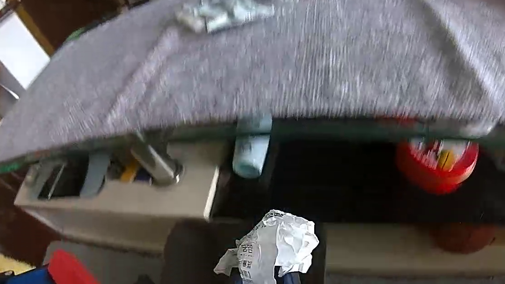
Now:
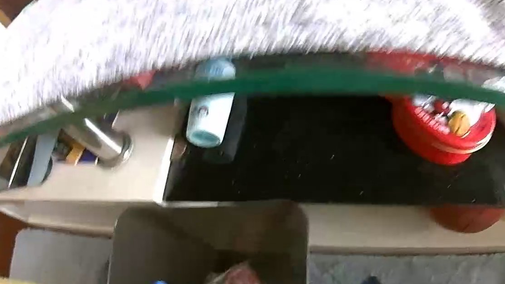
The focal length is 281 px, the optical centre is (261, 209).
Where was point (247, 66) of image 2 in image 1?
[294, 123]
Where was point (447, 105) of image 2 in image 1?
[437, 144]
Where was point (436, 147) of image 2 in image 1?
[429, 180]
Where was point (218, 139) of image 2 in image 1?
[259, 172]
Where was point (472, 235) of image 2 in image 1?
[468, 256]
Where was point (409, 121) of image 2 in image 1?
[407, 158]
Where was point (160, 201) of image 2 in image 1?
[207, 217]
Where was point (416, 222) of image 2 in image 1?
[418, 246]
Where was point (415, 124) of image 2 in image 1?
[412, 161]
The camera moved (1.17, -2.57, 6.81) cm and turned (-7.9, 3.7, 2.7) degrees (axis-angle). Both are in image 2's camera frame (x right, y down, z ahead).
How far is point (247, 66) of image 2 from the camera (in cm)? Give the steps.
In image 1: (294, 123)
Lens distortion: too large to triangulate
Depth ≈ 8.7 cm
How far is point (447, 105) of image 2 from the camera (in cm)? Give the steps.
In image 1: (437, 144)
Lens distortion: too large to triangulate
Depth ≈ 19.9 cm
